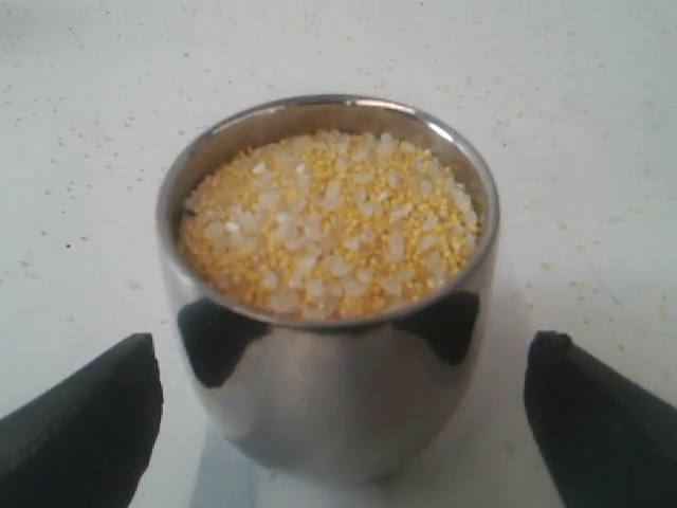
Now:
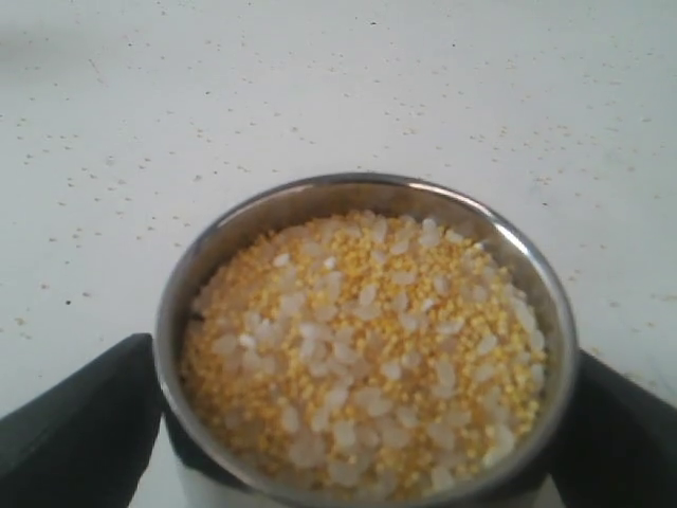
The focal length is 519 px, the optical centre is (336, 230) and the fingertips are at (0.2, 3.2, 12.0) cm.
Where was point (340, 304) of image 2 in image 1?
[310, 198]
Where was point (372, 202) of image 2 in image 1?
[338, 123]
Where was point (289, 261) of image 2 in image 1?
[265, 169]
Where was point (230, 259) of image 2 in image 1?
[214, 171]
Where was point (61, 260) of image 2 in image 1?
[58, 210]
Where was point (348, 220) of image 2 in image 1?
[316, 137]
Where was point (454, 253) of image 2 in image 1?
[406, 158]
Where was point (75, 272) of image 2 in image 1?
[71, 220]
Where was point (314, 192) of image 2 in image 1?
[286, 113]
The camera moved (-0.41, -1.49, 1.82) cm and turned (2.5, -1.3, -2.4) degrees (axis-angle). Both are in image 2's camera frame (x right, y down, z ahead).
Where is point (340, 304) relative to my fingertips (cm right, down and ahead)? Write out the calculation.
Match in image 1: (310, 198)
Lens distortion: small
Corrected for the turn = (310, 198) rotated by (-2.5, 1.3, 2.4) degrees = (323, 220)
Parallax in y = 220 − 304 = -84 px
Pixels from centre = 220 − 230 = -10 px
Depth = (focal length × move down − pixels from centre × move ahead) / parallax = (519 × (-1.49) − (-10) × 1.82) / (-84) = (-773.31 − (-18.2)) / (-84) = -755.11 / (-84) = 9.0 cm
Right of the camera = (x − centre x) × depth / focal length = (340 − 336) × 9.0 / 519 = 0.1 cm
Down from the camera = (y − centre y) × depth / focal length = (304 − 230) × 9.0 / 519 = 1.3 cm
From the fingertips = (right, down, depth) − fingertips = (0.1, 1.3, 9.0) − (0.2, 3.2, 12.0) = (-0.1, -1.9, -3.0) cm
Between the fingers? no
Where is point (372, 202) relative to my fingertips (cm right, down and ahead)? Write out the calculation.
Match in image 1: (338, 123)
Lens distortion: small
Corrected for the turn = (338, 123) rotated by (-2.5, 1.3, 2.4) degrees = (354, 147)
Parallax in y = 147 − 202 = -55 px
Pixels from centre = 147 − 230 = -83 px
Depth = (focal length × move down − pixels from centre × move ahead) / parallax = (519 × (-1.49) − (-83) × 1.82) / (-55) = (-773.31 − (-151.06)) / (-55) = -622.25 / (-55) = 11.3 cm
Right of the camera = (x − centre x) × depth / focal length = (372 − 336) × 11.3 / 519 = 0.8 cm
Down from the camera = (y − centre y) × depth / focal length = (202 − 230) × 11.3 / 519 = -0.6 cm
From the fingertips = (right, down, depth) − fingertips = (0.8, -0.6, 11.3) − (0.2, 3.2, 12.0) = (0.6, -3.8, -0.7) cm
Between the fingers? no
